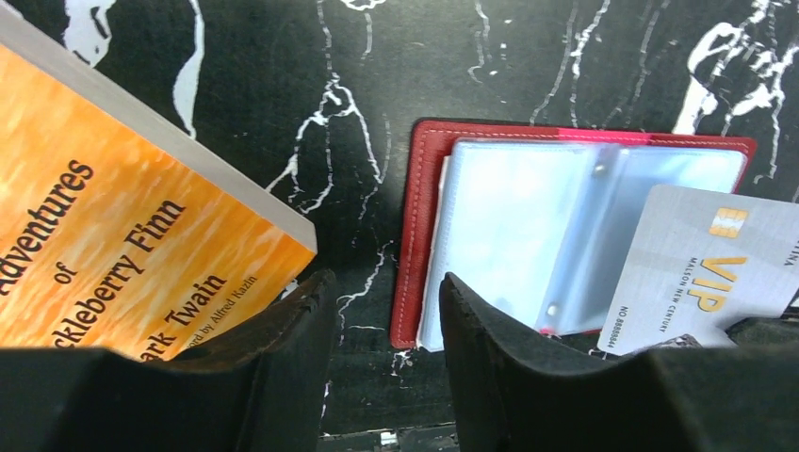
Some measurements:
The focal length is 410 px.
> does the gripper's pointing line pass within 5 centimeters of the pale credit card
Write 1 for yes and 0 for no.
0
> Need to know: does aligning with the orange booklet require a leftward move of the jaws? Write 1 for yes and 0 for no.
1
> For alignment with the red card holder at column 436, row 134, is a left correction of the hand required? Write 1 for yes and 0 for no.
0
